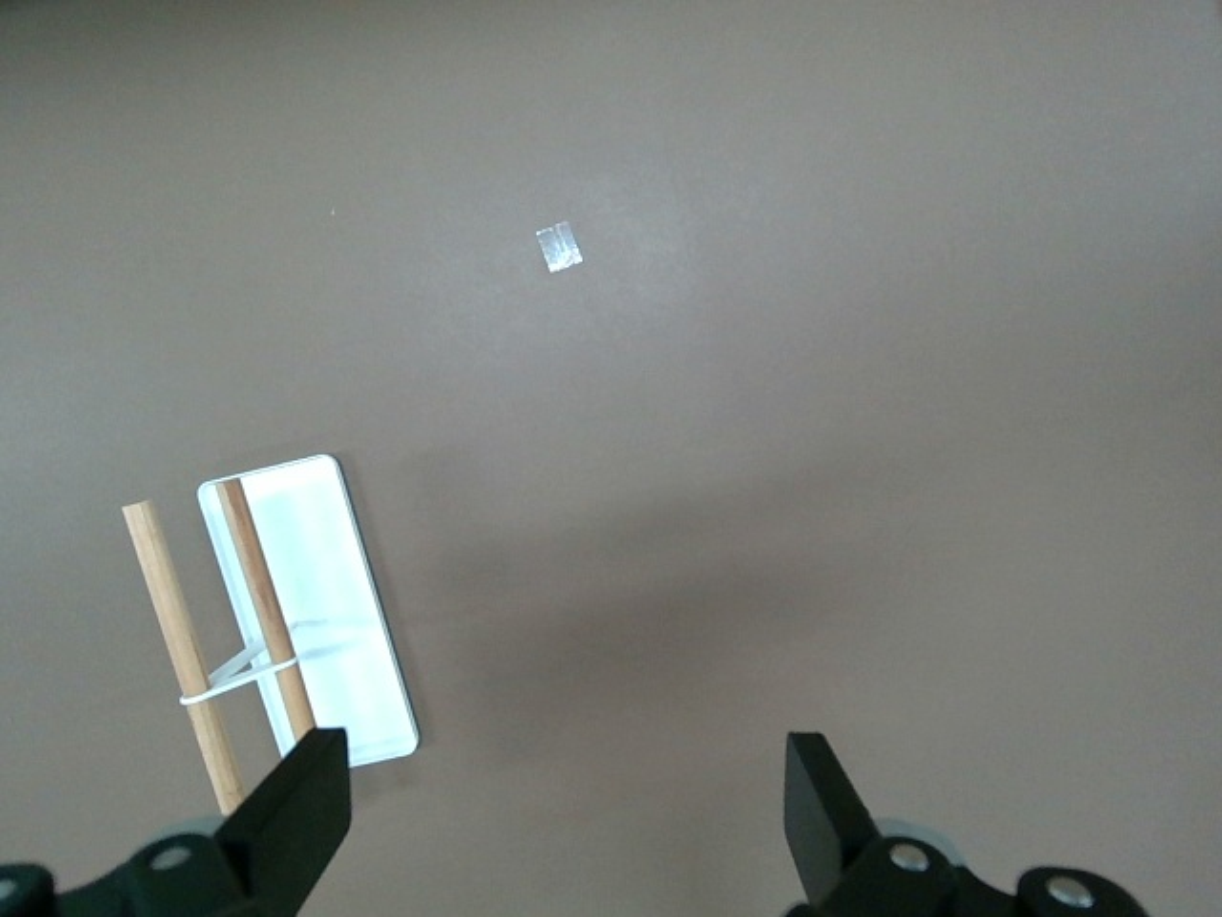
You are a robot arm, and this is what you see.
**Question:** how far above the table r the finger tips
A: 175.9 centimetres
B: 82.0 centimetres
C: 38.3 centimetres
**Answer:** C

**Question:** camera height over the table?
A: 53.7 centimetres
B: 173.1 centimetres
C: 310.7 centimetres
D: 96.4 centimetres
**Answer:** A

